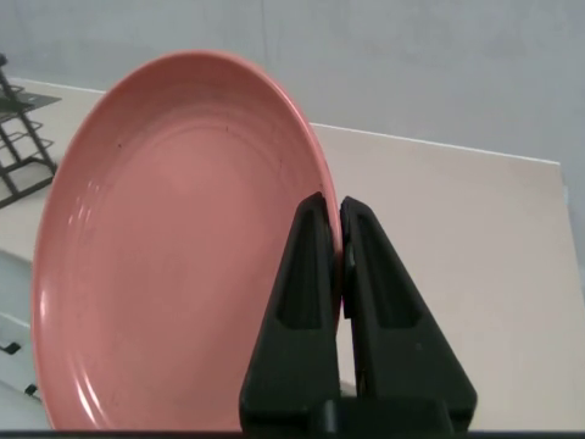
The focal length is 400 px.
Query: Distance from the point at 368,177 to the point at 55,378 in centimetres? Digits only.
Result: 50.4
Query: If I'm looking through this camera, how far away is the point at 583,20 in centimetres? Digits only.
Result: 60.3
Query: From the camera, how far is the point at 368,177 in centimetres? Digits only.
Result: 60.6
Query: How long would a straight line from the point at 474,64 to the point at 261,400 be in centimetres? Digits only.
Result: 78.6
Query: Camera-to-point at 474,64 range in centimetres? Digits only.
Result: 70.5
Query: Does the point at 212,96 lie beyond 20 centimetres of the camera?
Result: Nope.
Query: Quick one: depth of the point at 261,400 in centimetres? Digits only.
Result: 6.3
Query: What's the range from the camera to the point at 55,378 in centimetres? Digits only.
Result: 17.0
